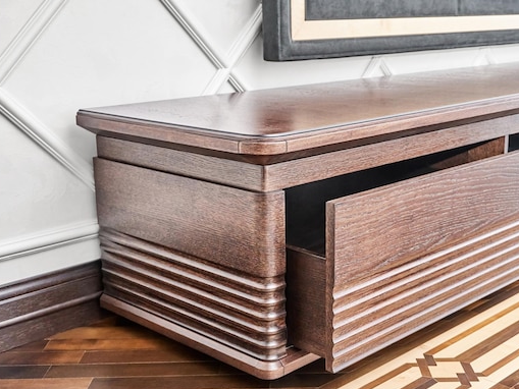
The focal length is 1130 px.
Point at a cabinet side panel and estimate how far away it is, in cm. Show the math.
Position in the image: (194, 216)
Edges: (96, 185), (283, 244)
Size in the image = √((283 - 96)² + (244 - 185)²) = 196 px
Physical size ≈ 37.6 cm
Distance from the camera = focal length × physical size / size in the image = 1130 × 37.6 / 196 = 216.8 cm
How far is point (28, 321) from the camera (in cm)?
234.9
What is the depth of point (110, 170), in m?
2.342
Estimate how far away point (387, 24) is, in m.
2.907
